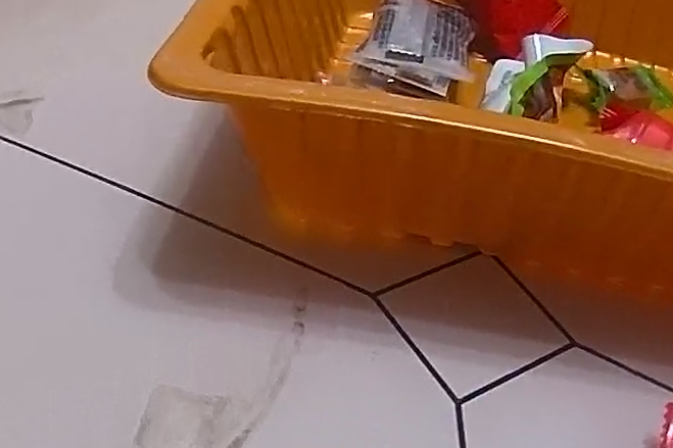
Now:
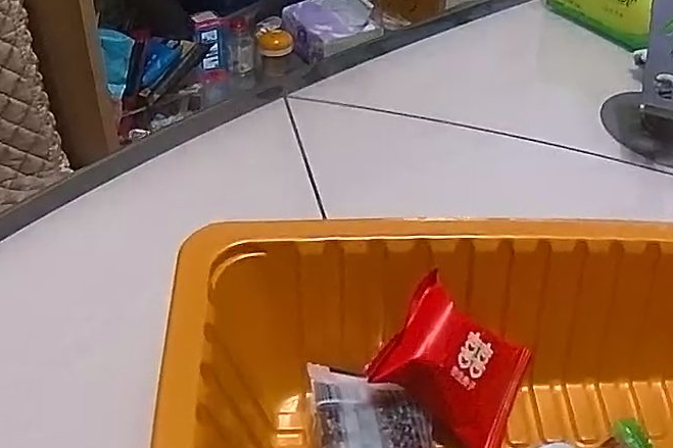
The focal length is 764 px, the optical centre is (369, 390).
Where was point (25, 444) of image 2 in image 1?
[139, 16]
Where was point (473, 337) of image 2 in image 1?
out of view
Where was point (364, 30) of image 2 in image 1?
out of view
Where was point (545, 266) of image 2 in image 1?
out of view
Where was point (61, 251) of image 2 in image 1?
out of view
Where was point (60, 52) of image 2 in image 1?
out of view
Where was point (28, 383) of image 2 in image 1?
out of view
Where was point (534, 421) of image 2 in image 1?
hidden
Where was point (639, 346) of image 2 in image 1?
[662, 34]
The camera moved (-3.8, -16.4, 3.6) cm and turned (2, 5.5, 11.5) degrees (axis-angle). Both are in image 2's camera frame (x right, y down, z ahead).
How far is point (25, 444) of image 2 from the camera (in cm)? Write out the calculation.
Match in image 1: (139, 16)
Lens distortion: too large to triangulate
Depth by eye ≈ 28.4 cm
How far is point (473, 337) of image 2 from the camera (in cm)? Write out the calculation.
Match in image 1: out of view, so can't triangulate
Depth by eye ≈ 26.5 cm
